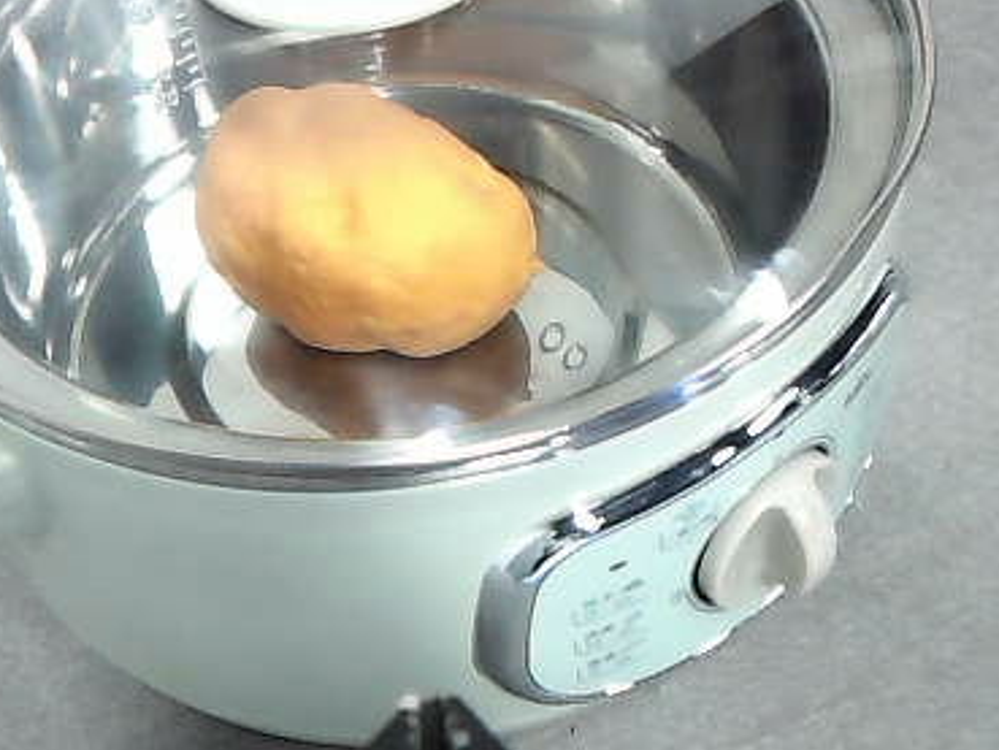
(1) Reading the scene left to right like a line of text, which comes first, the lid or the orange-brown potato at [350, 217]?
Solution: the orange-brown potato
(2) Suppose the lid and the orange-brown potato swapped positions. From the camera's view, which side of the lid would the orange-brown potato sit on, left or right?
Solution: right
